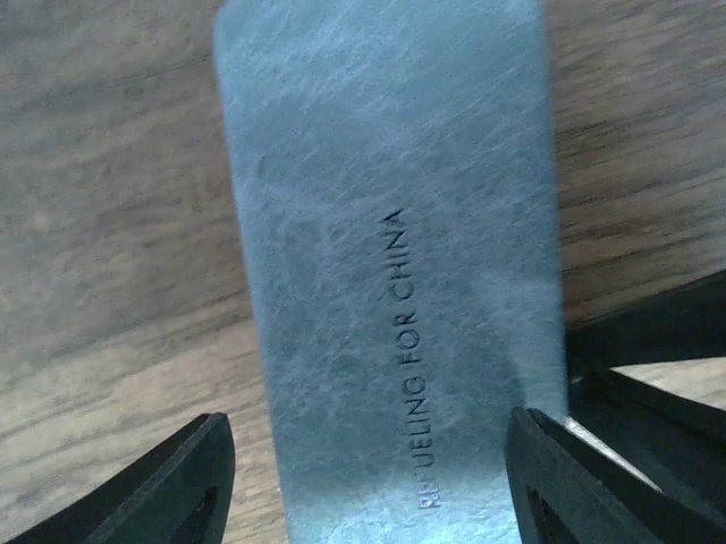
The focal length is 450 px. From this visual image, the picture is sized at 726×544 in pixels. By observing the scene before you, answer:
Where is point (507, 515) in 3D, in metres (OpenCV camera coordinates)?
(0.032, 0.054, 0.099)

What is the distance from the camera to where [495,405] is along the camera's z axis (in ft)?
0.314

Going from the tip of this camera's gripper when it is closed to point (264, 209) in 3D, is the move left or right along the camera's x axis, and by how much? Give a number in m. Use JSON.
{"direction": "left", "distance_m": 0.021}

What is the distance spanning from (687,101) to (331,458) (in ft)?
0.430

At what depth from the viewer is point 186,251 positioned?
12.6 cm

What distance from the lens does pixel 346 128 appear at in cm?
8.8

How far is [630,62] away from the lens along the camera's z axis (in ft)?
0.388

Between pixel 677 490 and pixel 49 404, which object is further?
pixel 49 404

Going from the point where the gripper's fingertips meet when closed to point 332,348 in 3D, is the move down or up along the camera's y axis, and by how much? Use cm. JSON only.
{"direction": "up", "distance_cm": 1.9}

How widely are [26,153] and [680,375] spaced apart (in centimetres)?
19.8

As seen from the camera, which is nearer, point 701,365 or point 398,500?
point 398,500

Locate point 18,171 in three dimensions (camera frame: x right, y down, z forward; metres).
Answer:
(-0.098, -0.029, 0.123)

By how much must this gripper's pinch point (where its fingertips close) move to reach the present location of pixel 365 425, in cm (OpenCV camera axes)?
(-0.1, -0.2, 0.1)

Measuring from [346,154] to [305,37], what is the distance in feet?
0.077

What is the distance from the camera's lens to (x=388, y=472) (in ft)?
0.321

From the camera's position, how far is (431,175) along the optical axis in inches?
3.50

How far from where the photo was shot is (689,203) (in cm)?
12.3

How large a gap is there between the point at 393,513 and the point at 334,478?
0.016 metres

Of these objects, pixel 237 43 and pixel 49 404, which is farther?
pixel 49 404

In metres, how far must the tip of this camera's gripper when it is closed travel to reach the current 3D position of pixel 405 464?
0.011

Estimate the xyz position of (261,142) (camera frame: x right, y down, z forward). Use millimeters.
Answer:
(-21, -27, 89)

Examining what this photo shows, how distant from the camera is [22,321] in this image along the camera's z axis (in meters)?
0.129

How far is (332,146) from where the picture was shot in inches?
3.48

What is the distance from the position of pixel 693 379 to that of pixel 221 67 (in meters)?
0.151

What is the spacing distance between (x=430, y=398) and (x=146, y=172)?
97mm
